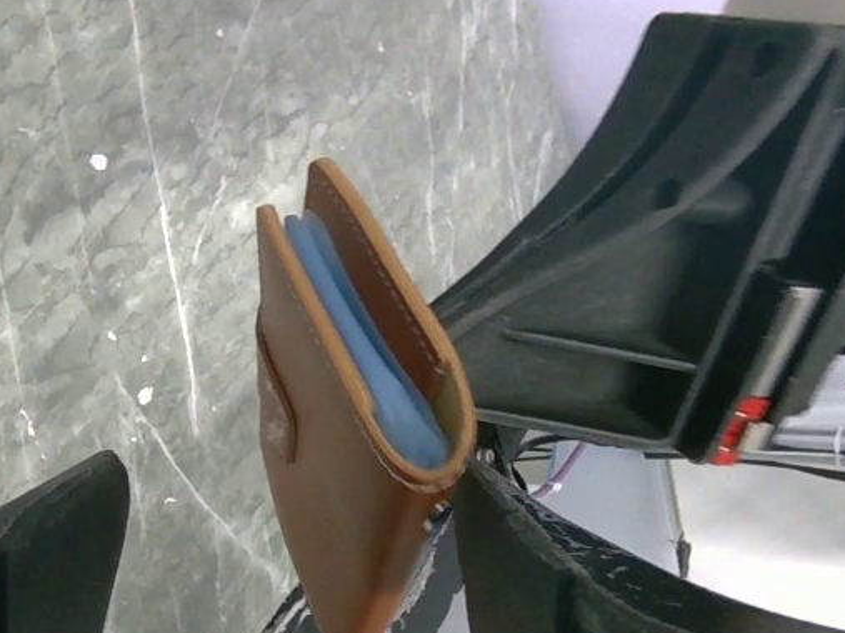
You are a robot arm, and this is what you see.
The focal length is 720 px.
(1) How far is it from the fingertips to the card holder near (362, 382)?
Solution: 3.6 cm
